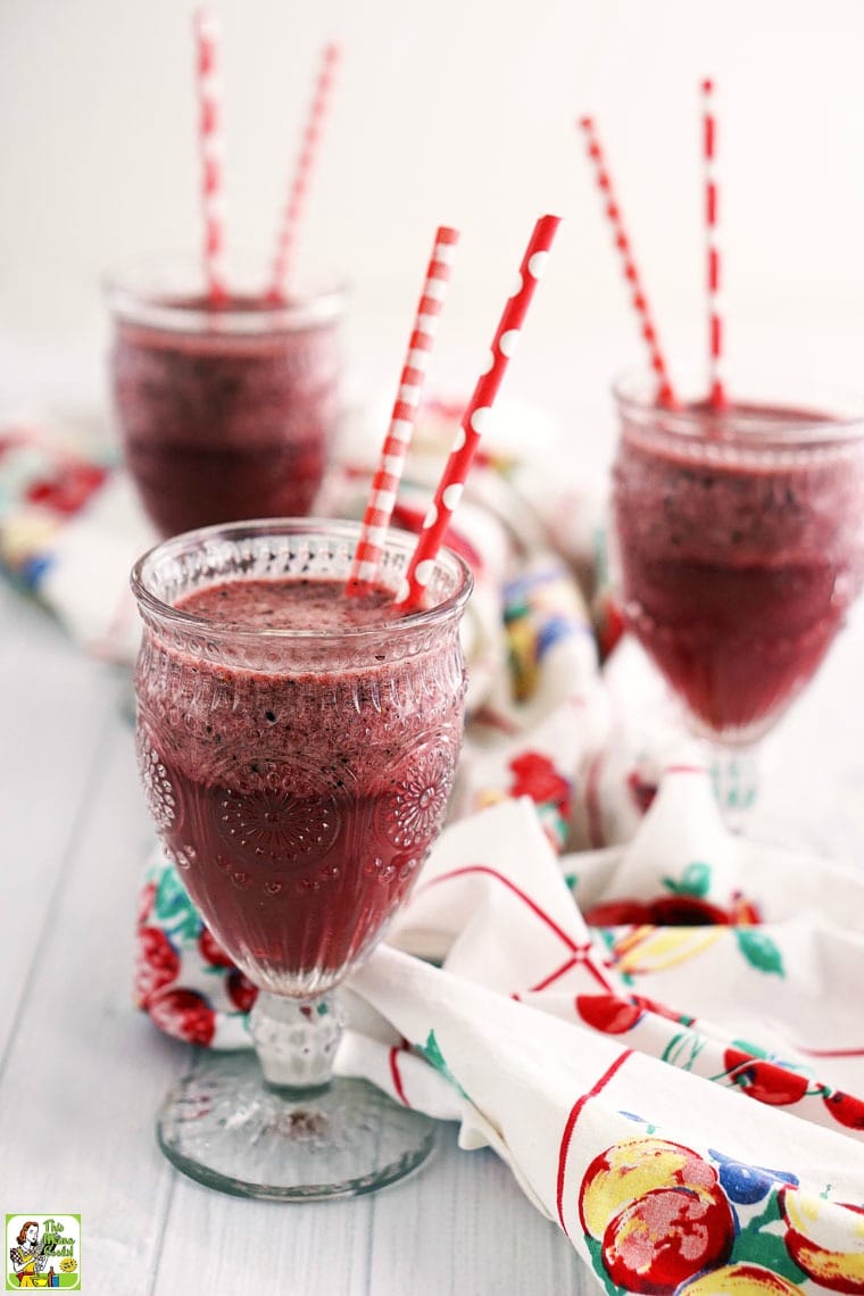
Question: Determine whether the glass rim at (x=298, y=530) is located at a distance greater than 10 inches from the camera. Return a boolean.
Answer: True

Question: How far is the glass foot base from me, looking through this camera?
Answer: 26.1 inches.

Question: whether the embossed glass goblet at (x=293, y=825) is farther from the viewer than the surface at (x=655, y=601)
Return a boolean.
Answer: False

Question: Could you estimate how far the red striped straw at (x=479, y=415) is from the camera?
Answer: 24.6 inches.

